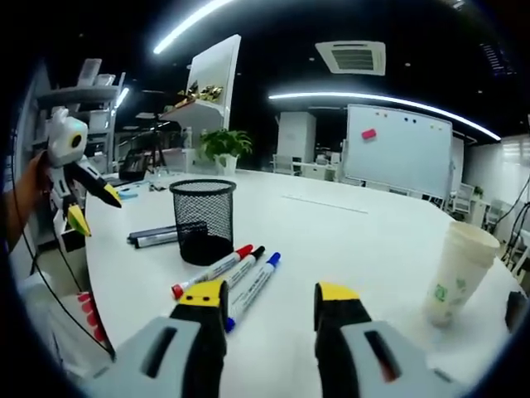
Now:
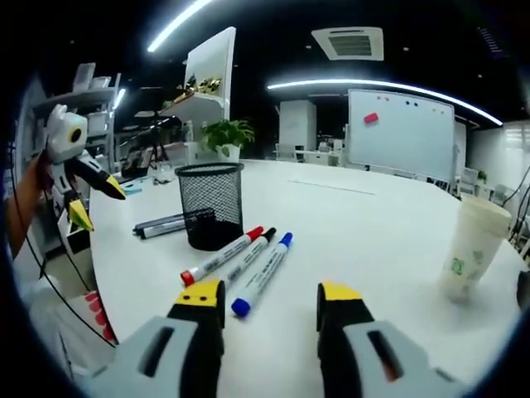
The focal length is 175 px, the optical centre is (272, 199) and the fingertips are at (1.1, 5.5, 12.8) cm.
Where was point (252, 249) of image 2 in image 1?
[240, 267]
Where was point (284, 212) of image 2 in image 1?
[275, 229]
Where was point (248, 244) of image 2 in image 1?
[237, 261]
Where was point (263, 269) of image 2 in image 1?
[249, 289]
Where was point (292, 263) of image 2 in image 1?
[278, 283]
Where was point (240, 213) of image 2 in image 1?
[231, 229]
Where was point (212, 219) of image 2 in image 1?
[204, 233]
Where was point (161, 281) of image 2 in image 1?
[153, 292]
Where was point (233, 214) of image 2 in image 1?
[225, 230]
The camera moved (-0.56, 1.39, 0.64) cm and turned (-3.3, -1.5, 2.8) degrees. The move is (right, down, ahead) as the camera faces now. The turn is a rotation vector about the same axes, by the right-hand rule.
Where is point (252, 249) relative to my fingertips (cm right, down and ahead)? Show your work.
Match in image 1: (240, 267)
Lens distortion: small
With the camera's turn undone = (240, 267) rotated by (3.3, 1.5, -2.8) degrees = (248, 257)
Shift in y = 257 - 249 = 8 px, too small to triangulate
Depth by eye ≈ 18.8 cm
Right of the camera ≈ -2.3 cm
Down from the camera ≈ 5.5 cm
From the fingertips = (right, down, depth) - fingertips = (-2.3, 5.5, 18.8) - (1.1, 5.5, 12.8) = (-3.4, 0.0, 6.0) cm
Between the fingers? no
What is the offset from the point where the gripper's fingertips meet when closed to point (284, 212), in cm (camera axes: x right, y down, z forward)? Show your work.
Match in image 1: (275, 229)
Lens distortion: small
With the camera's turn undone = (275, 229) rotated by (3.3, 1.5, -2.8) degrees = (281, 218)
Shift in y = 218 - 212 = 6 px, too small to triangulate
Depth by eye ≈ 33.0 cm
Right of the camera = (x - centre x) * depth / focal length = (284 - 272) * 33.0 / 175 = 2.3 cm
Down from the camera = (y - centre y) * depth / focal length = (212 - 199) * 33.0 / 175 = 2.5 cm
From the fingertips = (right, down, depth) - fingertips = (2.3, 2.5, 33.0) - (1.1, 5.5, 12.8) = (1.2, -3.0, 20.2) cm
Between the fingers? no
